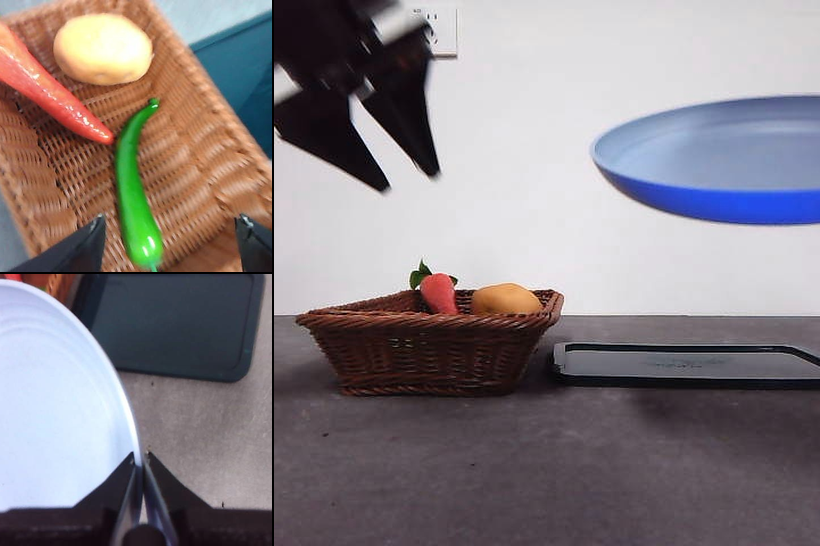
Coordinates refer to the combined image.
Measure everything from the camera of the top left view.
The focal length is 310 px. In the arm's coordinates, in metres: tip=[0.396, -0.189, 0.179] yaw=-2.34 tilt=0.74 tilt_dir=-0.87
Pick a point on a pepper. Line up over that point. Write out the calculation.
Pepper: at (134, 193)
Spot straight below the gripper: (157, 252)
Error right in the image ≈ -0.021 m
Error up in the image ≈ 0.048 m
Image right, in the arm's axes = (cos(yaw), sin(yaw)) = (cos(-2.34), sin(-2.34)) = (-0.696, -0.718)
Image up, in the arm's axes = (-sin(yaw), cos(yaw)) = (0.718, -0.696)
Move = error right × image right + error up × image up = -0.021 × (-0.696, -0.718) + 0.048 × (0.718, -0.696) = (0.049, -0.018) m
New position = tip + move = (0.396, -0.189) + (0.049, -0.018) = (0.445, -0.207) m
Length of the move = √(0.049² + (-0.018)²) = 0.052 m
Lined up to begin with (within 0.02 m)? 0.052 ≥ 0.02, so no
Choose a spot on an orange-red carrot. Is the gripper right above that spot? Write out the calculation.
Orange-red carrot: at (34, 77)
Spot straight below the gripper: (157, 252)
Error right in the image ≈ -0.107 m
Error up in the image ≈ 0.139 m
Image right, in the arm's axes = (cos(yaw), sin(yaw)) = (cos(-2.34), sin(-2.34)) = (-0.696, -0.718)
Image up, in the arm's axes = (-sin(yaw), cos(yaw)) = (0.718, -0.696)
Move = error right × image right + error up × image up = -0.107 × (-0.696, -0.718) + 0.139 × (0.718, -0.696) = (0.174, -0.020) m
New position = tip + move = (0.396, -0.189) + (0.174, -0.020) = (0.570, -0.209) m
Length of the move = √(0.174² + (-0.020)²) = 0.175 m
Lined up (within 0.02 m)? 0.175 ≥ 0.02, so no
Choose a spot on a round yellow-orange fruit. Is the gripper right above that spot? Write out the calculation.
Round yellow-orange fruit: at (103, 47)
Spot straight below the gripper: (157, 252)
Error right in the image ≈ -0.051 m
Error up in the image ≈ 0.171 m
Image right, in the arm's axes = (cos(yaw), sin(yaw)) = (cos(-2.34), sin(-2.34)) = (-0.696, -0.718)
Image up, in the arm's axes = (-sin(yaw), cos(yaw)) = (0.718, -0.696)
Move = error right × image right + error up × image up = -0.051 × (-0.696, -0.718) + 0.171 × (0.718, -0.696) = (0.158, -0.082) m
New position = tip + move = (0.396, -0.189) + (0.158, -0.082) = (0.554, -0.271) m
Length of the move = √(0.158² + (-0.082)²) = 0.178 m
Lined up (within 0.02 m)? 0.178 ≥ 0.02, so no
